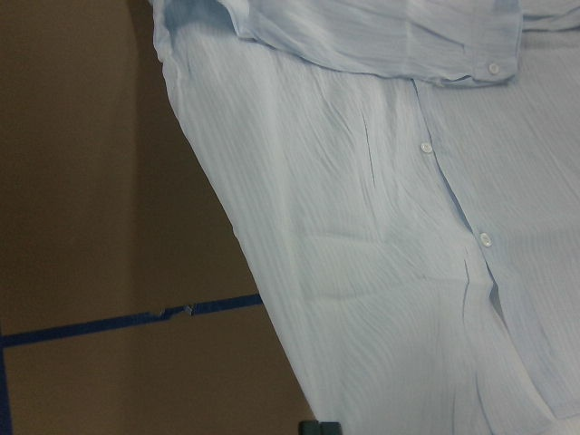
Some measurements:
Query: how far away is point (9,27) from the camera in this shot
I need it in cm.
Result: Roughly 35.8 centimeters
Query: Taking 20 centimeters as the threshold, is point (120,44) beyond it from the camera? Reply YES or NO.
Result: YES
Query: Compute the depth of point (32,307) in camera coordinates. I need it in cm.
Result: Roughly 34.3 centimeters
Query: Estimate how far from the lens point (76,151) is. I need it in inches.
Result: Roughly 14.3 inches
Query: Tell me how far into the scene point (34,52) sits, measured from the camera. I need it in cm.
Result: Roughly 36.2 centimeters
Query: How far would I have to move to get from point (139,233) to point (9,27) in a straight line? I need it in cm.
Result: Roughly 20.7 centimeters
